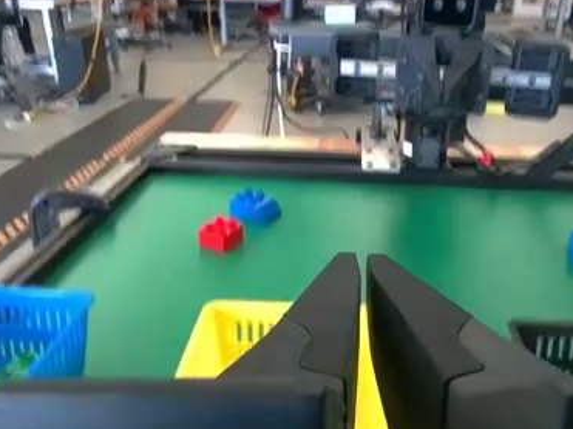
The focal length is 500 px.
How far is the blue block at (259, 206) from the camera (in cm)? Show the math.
Real size ≈ 5.6 cm
Edge pixels: (230, 202), (281, 210)
Size in the image = √((281 - 230)² + (210 - 202)²) = 52 px
Distance from the camera = focal length · real size / size in the image = 500 · 5.6 / 52 = 53.8 cm
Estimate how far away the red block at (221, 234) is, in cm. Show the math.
Real size ≈ 4.4 cm
Edge pixels: (198, 234), (243, 234)
Size in the image = 243 - 198 = 45 px
Distance from the camera = focal length · real size / size in the image = 500 · 4.4 / 45 = 48.9 cm
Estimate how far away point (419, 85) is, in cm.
38.7
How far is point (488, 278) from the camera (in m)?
0.46
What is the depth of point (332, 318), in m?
0.07
